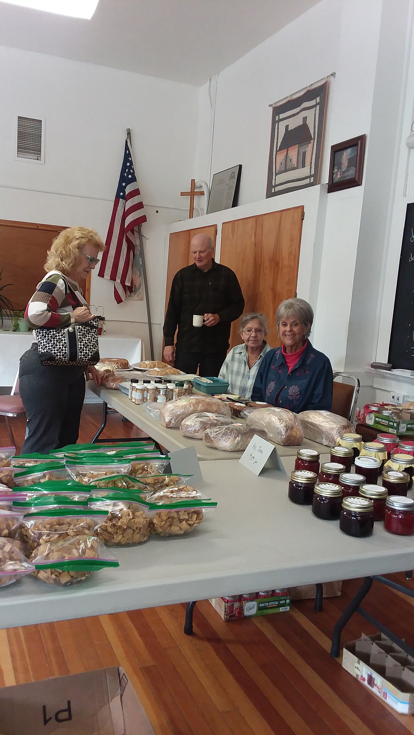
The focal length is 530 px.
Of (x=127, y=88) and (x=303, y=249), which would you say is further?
(x=127, y=88)

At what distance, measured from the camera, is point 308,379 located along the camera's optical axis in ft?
8.30

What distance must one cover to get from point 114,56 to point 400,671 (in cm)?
591

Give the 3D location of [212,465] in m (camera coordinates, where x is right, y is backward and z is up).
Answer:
(0.02, -1.56, -0.29)

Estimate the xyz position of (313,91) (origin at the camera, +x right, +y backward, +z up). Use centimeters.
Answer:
(83, -417, 217)

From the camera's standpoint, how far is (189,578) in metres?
0.88

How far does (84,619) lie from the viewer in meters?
2.07

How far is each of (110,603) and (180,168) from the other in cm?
615

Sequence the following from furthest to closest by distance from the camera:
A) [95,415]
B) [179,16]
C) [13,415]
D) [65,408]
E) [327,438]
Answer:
[95,415], [179,16], [13,415], [65,408], [327,438]

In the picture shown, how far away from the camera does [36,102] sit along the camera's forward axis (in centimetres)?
561

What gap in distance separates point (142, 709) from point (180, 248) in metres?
5.24

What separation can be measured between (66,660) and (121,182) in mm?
5144

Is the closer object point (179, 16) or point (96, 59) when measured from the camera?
point (179, 16)

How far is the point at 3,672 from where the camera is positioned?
1.73 m

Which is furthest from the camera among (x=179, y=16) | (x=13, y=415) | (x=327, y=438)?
(x=179, y=16)

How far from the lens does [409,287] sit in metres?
3.46

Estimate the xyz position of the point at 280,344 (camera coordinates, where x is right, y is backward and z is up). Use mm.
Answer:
(586, -4223, 180)

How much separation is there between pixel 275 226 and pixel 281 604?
9.52 ft

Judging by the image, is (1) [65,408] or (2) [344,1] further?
(2) [344,1]

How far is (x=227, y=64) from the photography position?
5.48 metres

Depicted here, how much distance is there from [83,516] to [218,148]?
5543 millimetres

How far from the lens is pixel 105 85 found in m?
5.87

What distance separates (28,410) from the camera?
2420 mm
